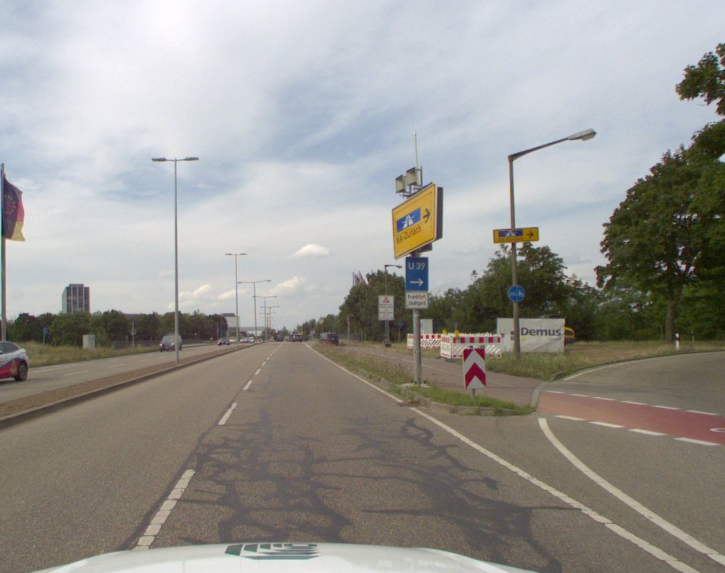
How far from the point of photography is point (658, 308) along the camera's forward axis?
6007 cm

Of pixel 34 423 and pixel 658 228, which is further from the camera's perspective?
pixel 658 228

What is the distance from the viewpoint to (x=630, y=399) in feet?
45.4

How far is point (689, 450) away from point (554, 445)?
1.67 m

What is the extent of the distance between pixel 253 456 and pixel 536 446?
3.73 m

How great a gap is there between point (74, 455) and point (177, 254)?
2210 cm

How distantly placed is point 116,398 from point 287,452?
7.29m

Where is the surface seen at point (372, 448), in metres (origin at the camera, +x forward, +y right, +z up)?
(7.33, 0.06, -2.09)

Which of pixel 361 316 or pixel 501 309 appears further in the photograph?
pixel 361 316

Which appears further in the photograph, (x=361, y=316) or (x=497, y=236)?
(x=361, y=316)

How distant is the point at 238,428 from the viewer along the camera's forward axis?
842cm

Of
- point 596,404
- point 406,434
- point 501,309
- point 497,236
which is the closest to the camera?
point 406,434

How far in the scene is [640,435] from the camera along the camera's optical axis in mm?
9008

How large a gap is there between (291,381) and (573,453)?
10.9 meters

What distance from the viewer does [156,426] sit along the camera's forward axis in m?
8.59

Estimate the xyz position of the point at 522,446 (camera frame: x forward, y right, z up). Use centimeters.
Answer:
(781, 202, -211)

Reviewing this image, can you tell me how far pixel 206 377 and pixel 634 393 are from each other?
40.9 ft

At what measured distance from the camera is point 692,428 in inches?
388

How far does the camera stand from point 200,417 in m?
9.61

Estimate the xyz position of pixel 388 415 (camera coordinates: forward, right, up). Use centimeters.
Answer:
(1016, 37, -230)

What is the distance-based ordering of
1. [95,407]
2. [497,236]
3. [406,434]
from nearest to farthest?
[406,434] < [95,407] < [497,236]

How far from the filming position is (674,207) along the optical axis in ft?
138

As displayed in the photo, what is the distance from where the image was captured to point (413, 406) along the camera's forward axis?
37.2 ft
